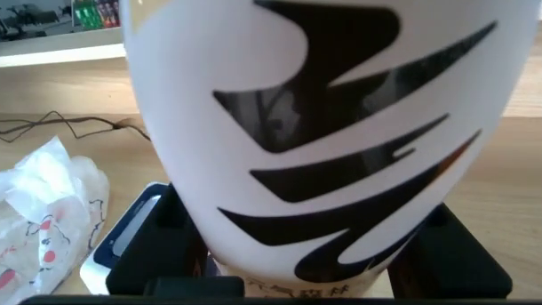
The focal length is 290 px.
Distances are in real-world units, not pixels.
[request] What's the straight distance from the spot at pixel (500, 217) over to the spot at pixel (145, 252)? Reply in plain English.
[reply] Just about 11.9 inches.
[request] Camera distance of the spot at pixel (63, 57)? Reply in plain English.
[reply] It's 18.6 inches away.
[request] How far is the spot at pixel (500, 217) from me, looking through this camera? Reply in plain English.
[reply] 10.2 inches or so.
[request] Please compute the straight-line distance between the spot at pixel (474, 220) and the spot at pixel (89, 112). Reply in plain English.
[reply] 28.4 inches
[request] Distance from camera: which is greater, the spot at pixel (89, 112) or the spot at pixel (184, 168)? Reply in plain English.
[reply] Farther: the spot at pixel (89, 112)
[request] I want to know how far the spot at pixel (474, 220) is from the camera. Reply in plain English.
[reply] It's about 10.3 inches away.
